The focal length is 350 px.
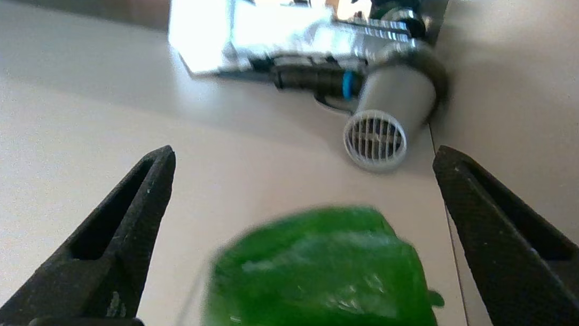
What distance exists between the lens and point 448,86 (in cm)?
37.6

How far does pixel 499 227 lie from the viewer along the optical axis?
3.62 inches

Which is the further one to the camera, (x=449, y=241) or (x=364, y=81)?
(x=364, y=81)

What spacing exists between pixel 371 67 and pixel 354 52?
9.8cm

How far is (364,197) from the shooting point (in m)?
0.284

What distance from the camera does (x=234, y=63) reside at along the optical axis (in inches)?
18.08

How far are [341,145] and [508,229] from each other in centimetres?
25.9

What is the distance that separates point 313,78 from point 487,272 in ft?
1.113

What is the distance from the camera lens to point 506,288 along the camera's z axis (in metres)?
0.088

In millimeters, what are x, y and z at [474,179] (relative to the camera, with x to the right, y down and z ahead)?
(57, 5, 107)

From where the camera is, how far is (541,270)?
7.7cm

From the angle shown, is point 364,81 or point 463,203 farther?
point 364,81

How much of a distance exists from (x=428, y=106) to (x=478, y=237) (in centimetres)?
26.4

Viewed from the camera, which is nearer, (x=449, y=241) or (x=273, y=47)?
(x=449, y=241)

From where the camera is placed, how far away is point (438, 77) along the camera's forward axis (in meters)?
0.353

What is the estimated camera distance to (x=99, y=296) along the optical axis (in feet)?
0.222

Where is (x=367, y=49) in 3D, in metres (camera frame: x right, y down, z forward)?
(0.097, -0.142, 0.437)
